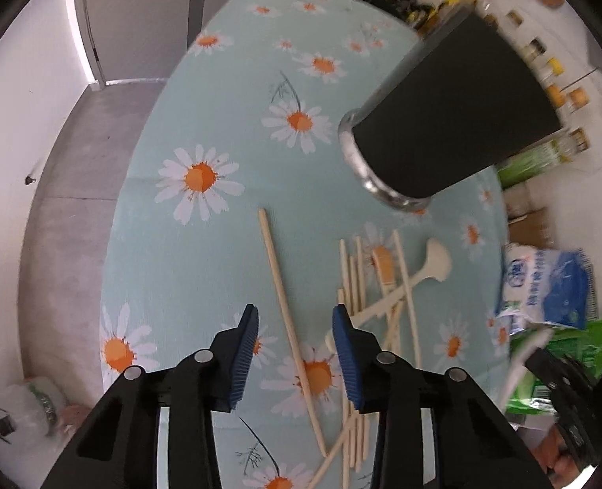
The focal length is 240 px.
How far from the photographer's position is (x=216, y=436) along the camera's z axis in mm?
120

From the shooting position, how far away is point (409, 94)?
12.6 cm

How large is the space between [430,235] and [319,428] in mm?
197

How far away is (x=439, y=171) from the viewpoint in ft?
0.515

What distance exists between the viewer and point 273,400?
0.140m

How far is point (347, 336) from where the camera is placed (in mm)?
92

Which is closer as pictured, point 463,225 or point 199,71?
point 199,71

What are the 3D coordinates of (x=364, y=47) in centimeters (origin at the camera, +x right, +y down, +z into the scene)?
(9.5, -29.6, 26.9)

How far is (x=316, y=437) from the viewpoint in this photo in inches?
5.56

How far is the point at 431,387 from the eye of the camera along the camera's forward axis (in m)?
0.064

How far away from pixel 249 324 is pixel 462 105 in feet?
0.535

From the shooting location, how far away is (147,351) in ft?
0.397

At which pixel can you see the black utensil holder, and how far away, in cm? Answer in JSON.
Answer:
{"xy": [447, 118], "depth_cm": 11.5}

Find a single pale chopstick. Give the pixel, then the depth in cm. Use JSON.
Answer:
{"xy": [285, 315], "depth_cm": 15.4}

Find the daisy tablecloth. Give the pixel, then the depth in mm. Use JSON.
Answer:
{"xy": [202, 264], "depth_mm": 145}

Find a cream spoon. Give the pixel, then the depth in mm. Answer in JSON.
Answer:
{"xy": [435, 260], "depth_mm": 190}

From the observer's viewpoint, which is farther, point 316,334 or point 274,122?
point 274,122

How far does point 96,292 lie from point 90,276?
7.7 centimetres

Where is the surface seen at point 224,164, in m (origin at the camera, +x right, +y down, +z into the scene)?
(-0.055, -0.058, 0.163)

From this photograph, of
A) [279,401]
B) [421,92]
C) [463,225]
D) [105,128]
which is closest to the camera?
[421,92]

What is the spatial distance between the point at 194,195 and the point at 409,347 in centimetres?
20.8
